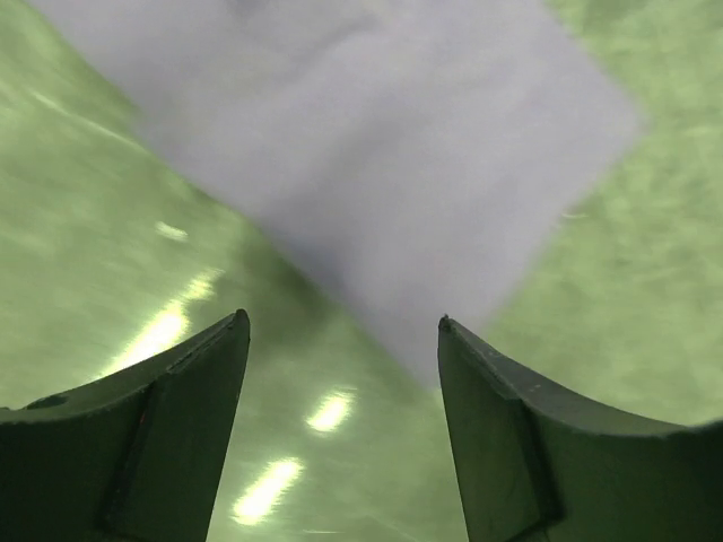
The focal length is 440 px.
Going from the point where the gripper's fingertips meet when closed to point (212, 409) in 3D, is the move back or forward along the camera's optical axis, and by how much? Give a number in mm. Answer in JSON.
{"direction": "back", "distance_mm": 34}

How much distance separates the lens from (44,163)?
0.220 metres

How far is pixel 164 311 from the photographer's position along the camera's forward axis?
0.761 feet

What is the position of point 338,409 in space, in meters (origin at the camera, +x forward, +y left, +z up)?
(0.253, 0.012, -0.077)

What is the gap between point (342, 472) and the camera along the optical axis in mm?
252

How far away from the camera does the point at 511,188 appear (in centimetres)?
28.5

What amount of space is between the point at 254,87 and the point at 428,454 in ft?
0.774

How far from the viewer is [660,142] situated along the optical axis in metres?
0.316

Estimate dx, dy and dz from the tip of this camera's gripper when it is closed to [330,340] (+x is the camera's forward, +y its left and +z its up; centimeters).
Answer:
(10.3, 1.1, -2.0)

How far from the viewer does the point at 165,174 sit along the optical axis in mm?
234

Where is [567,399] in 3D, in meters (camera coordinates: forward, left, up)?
(0.083, -0.039, -0.024)

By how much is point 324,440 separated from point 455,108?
8.49 inches

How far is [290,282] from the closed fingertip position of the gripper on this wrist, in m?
0.105

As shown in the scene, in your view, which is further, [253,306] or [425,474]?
[425,474]

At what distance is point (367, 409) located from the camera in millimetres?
257

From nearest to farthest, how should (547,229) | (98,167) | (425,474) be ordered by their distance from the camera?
(98,167) < (425,474) < (547,229)

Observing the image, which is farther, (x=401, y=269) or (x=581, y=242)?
(x=581, y=242)

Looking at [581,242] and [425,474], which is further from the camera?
[581,242]

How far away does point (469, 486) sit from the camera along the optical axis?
10.7 cm

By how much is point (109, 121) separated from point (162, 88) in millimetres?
32

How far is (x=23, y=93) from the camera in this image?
0.718 feet

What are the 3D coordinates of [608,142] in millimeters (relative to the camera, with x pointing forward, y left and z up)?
(304, -173, 91)

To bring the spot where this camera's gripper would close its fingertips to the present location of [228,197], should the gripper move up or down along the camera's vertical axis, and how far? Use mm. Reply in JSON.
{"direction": "up", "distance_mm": 60}

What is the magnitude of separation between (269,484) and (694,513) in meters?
0.237

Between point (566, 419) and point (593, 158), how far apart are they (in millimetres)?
284

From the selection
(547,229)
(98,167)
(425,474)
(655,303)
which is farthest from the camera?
(655,303)

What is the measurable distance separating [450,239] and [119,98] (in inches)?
7.86
